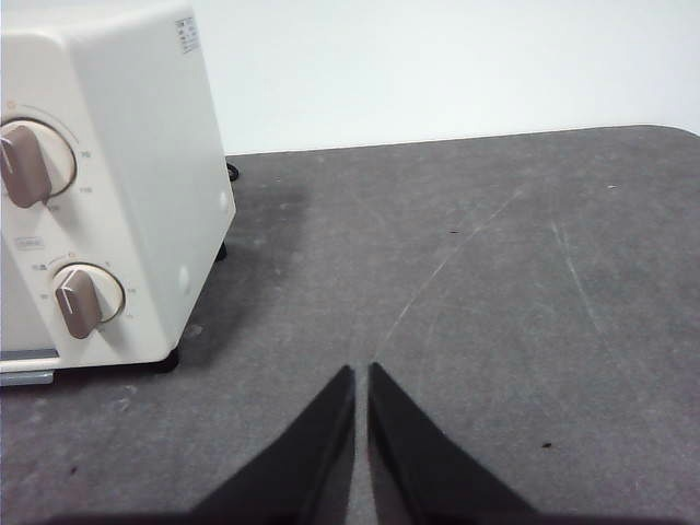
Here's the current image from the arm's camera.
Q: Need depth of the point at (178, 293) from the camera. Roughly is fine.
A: 0.30 metres or so.
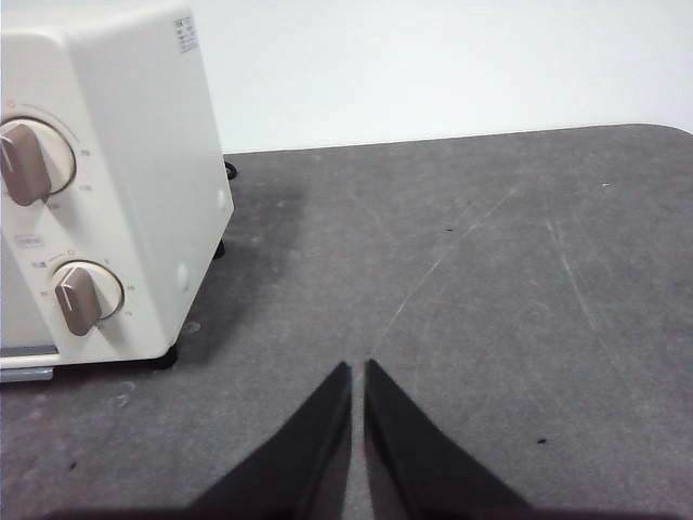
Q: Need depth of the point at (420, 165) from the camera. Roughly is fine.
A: 0.62 metres or so.
